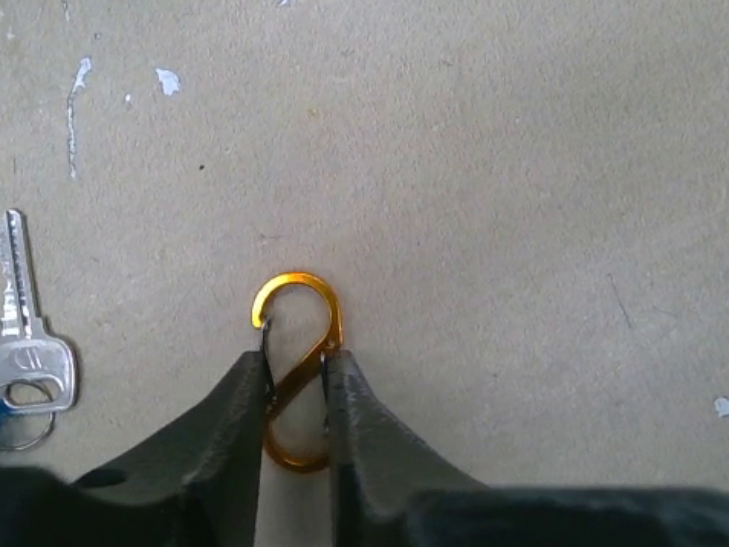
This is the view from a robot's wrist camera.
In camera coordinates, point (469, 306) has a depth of 153 mm.
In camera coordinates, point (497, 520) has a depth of 32 mm.
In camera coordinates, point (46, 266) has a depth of 148 mm.
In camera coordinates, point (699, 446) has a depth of 158 mm.
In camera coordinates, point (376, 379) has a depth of 153 mm.
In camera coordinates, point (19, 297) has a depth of 147 mm.
